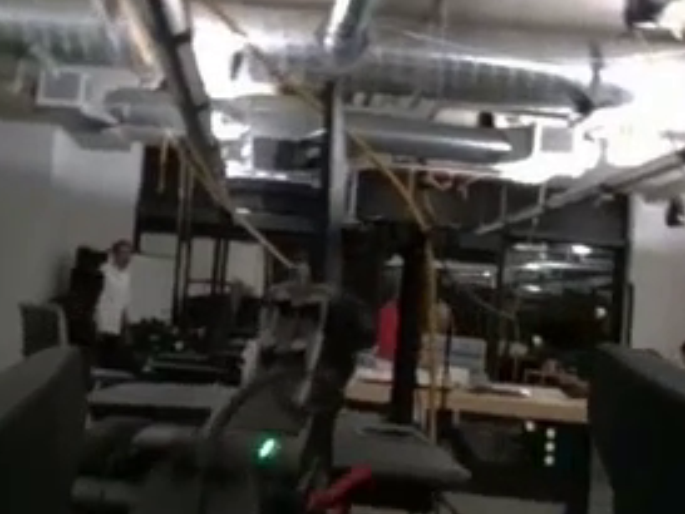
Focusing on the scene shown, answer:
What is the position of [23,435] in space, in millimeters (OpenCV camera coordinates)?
(-34, 19, 84)

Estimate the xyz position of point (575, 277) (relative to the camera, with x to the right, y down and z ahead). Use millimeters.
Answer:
(1542, 130, 5672)

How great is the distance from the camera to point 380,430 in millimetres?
1447

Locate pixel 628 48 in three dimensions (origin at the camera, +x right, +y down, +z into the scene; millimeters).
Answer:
(1627, -1201, 4858)

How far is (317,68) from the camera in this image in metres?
4.741

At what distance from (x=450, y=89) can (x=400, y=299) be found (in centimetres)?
364.4

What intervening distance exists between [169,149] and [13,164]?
1.134 metres

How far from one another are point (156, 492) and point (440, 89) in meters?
4.790

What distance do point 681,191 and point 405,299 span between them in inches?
189.09

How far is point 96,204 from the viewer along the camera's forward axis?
5.705m

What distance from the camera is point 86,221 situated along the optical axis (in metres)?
5.668

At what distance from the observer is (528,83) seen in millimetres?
4928

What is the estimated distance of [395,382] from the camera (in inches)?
62.20

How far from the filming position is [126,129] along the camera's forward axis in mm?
5759

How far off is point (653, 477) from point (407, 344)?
58.69 inches

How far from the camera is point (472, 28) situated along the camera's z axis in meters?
4.854

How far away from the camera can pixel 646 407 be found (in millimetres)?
96

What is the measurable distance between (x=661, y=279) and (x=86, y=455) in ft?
16.575
